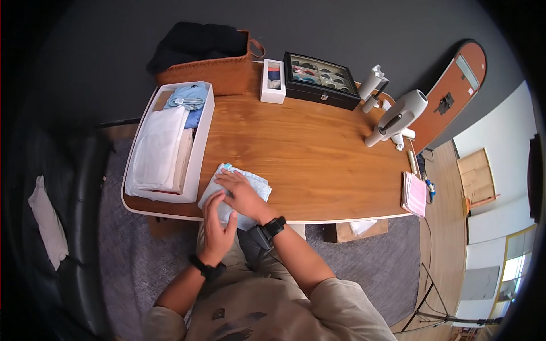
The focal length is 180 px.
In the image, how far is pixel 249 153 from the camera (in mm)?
570

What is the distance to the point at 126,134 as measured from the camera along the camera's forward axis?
124.8 centimetres

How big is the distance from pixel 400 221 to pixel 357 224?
880mm

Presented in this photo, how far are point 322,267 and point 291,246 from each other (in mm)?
94

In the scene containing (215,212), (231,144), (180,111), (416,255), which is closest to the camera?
(215,212)

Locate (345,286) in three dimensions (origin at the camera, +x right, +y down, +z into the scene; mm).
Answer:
(167, 256, 333)

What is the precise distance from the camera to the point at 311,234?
1.240 m

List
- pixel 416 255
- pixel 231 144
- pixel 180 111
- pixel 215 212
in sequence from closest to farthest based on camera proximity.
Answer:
pixel 215 212
pixel 180 111
pixel 231 144
pixel 416 255

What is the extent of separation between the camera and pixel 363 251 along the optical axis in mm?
1310

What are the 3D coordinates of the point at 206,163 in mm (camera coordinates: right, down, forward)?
(-220, -47, 528)

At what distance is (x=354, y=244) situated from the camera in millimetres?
1301

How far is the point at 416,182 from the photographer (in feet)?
2.117

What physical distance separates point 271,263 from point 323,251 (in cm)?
80.7

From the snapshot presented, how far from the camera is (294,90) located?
2.097 ft

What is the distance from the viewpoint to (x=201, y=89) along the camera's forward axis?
1.569ft

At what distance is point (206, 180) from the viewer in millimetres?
515

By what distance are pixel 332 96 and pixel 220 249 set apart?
69.2 centimetres

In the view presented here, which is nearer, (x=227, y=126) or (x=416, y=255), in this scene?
(x=227, y=126)

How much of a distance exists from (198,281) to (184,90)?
560 millimetres

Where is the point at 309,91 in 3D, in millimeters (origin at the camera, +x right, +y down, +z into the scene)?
(139, -351, 634)

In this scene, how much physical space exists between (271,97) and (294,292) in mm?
686
